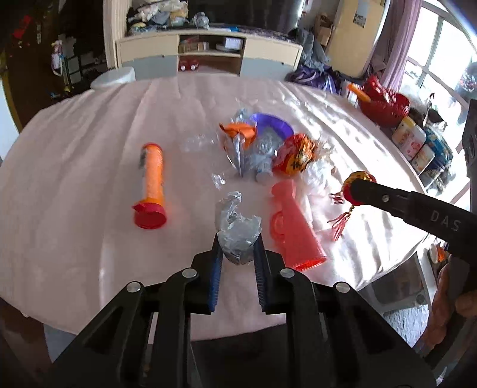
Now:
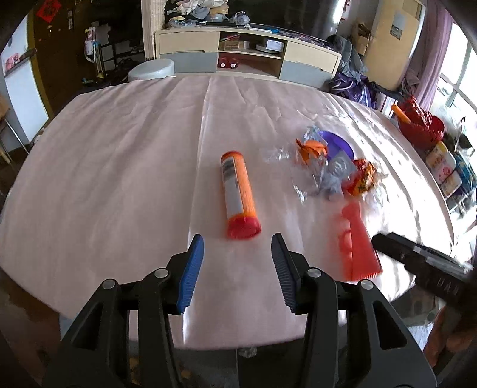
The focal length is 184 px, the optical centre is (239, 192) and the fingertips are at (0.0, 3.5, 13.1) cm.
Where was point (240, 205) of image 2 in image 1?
[144, 193]
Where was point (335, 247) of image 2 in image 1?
[262, 233]
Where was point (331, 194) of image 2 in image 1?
[257, 174]
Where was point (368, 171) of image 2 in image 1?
[303, 145]
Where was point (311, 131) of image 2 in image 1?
[238, 114]
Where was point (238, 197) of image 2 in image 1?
[143, 186]
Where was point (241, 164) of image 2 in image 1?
[155, 154]
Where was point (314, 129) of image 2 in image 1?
[242, 111]
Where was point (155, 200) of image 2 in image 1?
[82, 200]
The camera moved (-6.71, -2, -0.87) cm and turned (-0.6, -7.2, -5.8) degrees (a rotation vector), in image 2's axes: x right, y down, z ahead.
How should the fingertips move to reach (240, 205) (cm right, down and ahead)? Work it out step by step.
In image 1: (144, 193)
Lens distortion: too large to triangulate
Depth by eye ~ 16.5 cm
Right of the camera = (x - centre x) * depth / focal length = (240 - 239) * 16.5 / 184 = 0.1 cm
Down from the camera = (y - centre y) * depth / focal length = (205 - 192) * 16.5 / 184 = 1.2 cm
Offset = (right, down, depth) - fingertips = (0.1, 1.2, 16.5) - (0.0, 3.5, 13.1) = (0.1, -2.3, 3.4) cm
Between the fingers? no
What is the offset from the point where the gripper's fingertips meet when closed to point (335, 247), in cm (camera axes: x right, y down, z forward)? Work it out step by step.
In image 1: (262, 233)
Lens distortion: too large to triangulate
Depth by eye ~ 18.0 cm
Right of the camera ~ 10.8 cm
Down from the camera ~ 6.2 cm
Offset = (right, down, depth) - fingertips = (10.8, 6.2, 18.0) - (0.0, 3.5, 13.1) = (10.8, 2.7, 4.9) cm
Between the fingers? no
